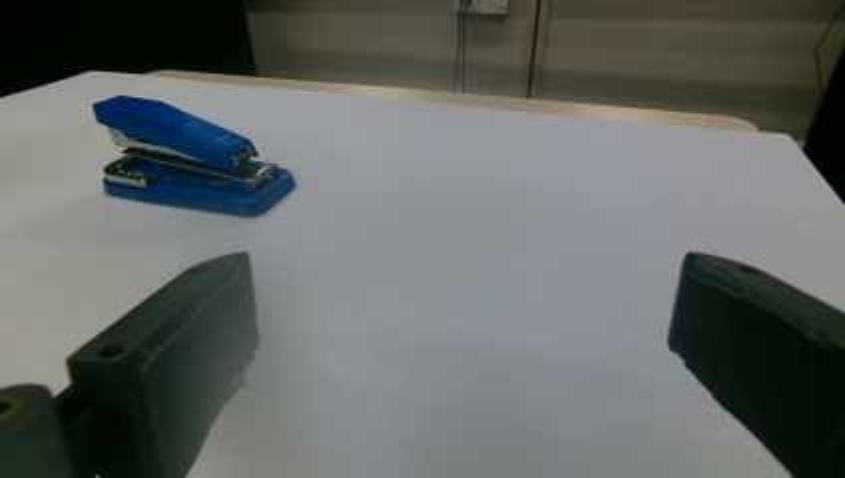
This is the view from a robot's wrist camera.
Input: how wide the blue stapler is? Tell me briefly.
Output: The blue stapler: about 57 millimetres.
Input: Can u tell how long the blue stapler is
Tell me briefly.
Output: Maybe 123 millimetres.
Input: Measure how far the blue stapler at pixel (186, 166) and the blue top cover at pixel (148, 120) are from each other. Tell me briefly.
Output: Best guess: 35 millimetres.
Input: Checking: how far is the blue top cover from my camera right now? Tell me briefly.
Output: The camera is 273 millimetres from the blue top cover.
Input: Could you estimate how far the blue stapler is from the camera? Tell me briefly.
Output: 282 millimetres.
